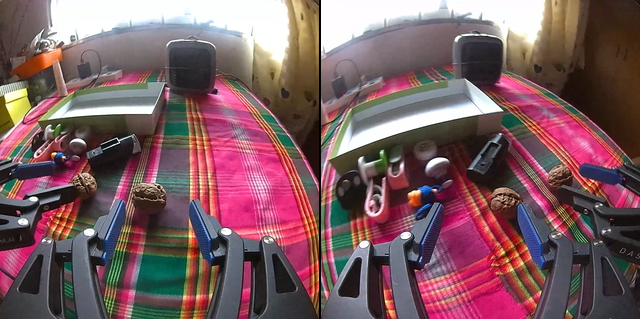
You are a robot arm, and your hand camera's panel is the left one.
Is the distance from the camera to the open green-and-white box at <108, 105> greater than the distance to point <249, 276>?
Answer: Yep.
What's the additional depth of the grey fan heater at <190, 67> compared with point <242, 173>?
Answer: 122mm.
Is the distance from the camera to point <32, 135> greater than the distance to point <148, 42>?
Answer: Nope.
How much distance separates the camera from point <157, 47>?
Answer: 519mm.
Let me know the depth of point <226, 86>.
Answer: 402mm.
